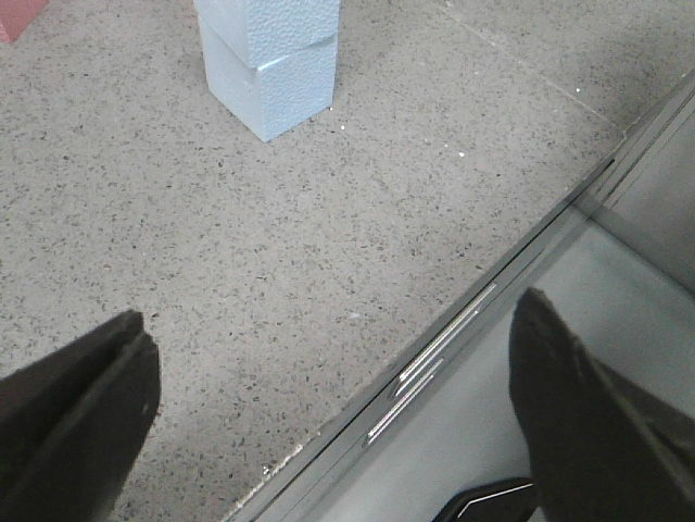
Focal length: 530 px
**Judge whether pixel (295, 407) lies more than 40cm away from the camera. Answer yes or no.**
no

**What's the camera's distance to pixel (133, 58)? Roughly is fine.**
37cm

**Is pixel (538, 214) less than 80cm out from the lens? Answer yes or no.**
yes

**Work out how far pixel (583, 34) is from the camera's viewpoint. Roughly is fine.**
43cm

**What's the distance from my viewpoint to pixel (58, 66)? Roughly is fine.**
36cm

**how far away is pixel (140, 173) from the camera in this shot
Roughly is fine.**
32cm

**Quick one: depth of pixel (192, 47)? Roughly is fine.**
38cm

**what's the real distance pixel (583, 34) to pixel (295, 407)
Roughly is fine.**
37cm

